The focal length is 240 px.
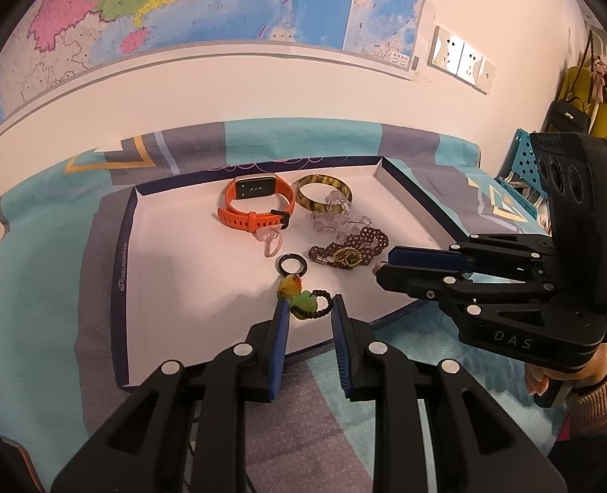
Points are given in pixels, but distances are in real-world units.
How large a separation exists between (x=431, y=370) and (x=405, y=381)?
0.65 inches

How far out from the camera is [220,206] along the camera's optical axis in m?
0.224

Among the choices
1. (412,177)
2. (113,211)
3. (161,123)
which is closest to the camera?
(113,211)

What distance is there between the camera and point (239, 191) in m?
0.228

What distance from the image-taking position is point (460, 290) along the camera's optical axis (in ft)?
0.336

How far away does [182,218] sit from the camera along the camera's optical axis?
206mm

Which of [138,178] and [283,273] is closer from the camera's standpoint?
[283,273]

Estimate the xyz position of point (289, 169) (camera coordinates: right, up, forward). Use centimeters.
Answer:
(-1.5, 8.4, 25.4)

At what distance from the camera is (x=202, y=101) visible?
24.8 cm

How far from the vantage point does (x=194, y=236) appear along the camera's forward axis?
19.4cm

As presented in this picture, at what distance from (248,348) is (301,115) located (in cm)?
32.7

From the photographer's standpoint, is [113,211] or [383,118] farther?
[383,118]

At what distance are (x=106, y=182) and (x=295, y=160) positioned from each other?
26.0cm

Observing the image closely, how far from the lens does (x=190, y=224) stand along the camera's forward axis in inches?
8.00

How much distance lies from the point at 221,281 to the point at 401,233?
0.180 m

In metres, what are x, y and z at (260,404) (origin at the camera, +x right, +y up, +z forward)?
(-0.026, -0.093, 0.119)

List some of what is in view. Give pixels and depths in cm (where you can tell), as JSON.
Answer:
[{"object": "black ring", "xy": [293, 264]}, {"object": "amber-yellow pendant", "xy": [289, 286], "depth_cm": 16.4}, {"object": "purple beaded bracelet", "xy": [351, 249]}, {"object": "clear crystal bead strand", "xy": [337, 218]}, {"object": "white tray", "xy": [180, 270], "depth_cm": 17.0}, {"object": "orange smartwatch", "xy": [256, 204], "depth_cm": 23.3}]

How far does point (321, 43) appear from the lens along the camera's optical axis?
24.0 centimetres
